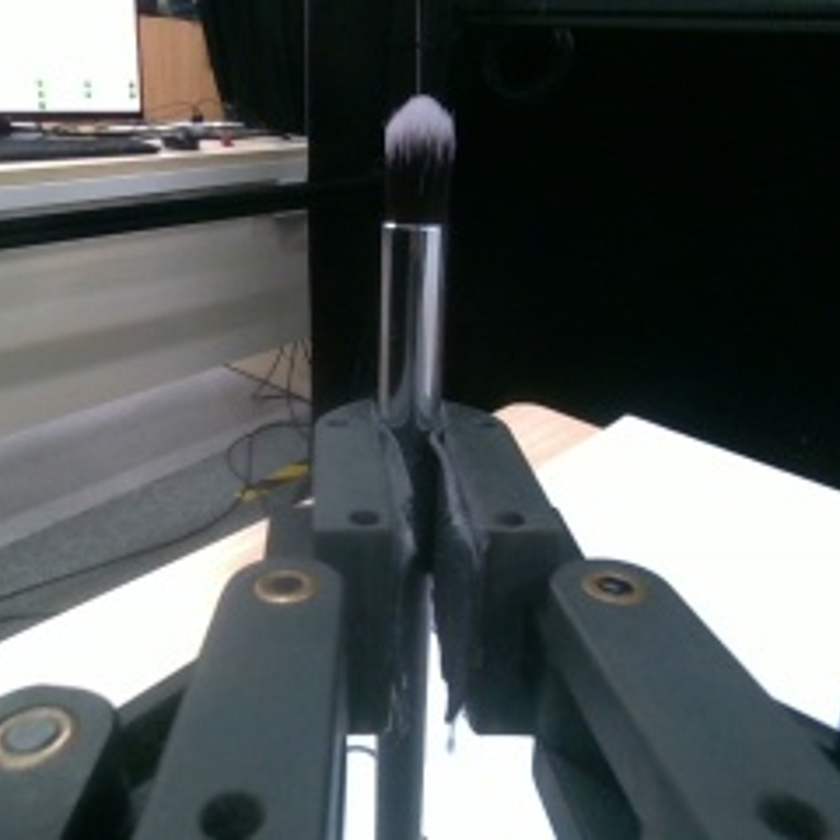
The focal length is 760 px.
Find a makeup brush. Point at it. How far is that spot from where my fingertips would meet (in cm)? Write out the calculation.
Where the fingertips would meet: at (398, 471), depth ≈ 11.4 cm
Makeup brush: at (418, 131), depth ≈ 9.2 cm
Ahead = object depth - fingertip depth = 9.2 - 11.4 = -2.2 cm
Right of the fingertips ≈ 0.1 cm
Down from the fingertips ≈ -4.3 cm
Total distance = √(ahead² + right² + down²) = √((-2.2)² + 0.1² + (-4.3)²) = 4.8 cm
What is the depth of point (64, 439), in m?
1.866
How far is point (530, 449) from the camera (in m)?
0.633
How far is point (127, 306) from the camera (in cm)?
157.1
